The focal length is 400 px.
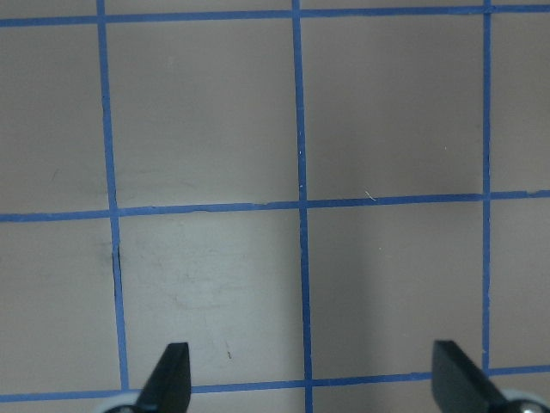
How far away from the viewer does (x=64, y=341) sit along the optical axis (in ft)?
1.691

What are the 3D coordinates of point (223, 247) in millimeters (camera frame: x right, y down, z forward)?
(-71, 54, 515)

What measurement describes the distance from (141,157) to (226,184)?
0.369ft

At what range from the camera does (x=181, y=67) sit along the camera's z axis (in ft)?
1.630

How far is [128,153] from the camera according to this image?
502mm

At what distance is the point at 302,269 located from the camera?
520 millimetres

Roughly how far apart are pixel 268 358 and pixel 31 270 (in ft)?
1.071

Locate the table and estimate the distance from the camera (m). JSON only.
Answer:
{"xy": [311, 384], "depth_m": 0.531}

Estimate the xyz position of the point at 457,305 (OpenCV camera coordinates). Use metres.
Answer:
(0.239, 0.134, 0.531)

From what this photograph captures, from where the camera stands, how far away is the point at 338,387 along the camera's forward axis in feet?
1.749

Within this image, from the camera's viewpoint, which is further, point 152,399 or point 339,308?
point 339,308

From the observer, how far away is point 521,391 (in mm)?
542

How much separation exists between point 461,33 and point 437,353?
1.605 feet

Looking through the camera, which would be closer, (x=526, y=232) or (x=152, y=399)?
(x=152, y=399)

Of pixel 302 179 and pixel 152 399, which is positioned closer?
pixel 152 399

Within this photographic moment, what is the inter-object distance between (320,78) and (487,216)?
283mm

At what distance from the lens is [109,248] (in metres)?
0.509

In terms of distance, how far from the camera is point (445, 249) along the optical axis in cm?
52.5
